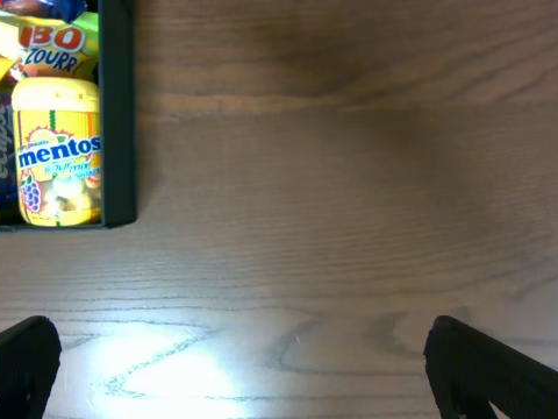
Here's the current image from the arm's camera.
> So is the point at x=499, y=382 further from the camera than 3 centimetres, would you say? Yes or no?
yes
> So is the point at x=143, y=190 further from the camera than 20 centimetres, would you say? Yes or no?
yes
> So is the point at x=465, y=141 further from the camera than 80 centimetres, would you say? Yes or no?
no
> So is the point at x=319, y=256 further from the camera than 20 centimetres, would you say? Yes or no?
yes
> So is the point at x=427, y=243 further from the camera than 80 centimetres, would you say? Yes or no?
no
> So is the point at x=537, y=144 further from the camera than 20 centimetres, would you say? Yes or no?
yes
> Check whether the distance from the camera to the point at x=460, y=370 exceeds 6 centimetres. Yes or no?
yes
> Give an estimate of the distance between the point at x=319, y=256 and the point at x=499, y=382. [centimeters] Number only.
26.1
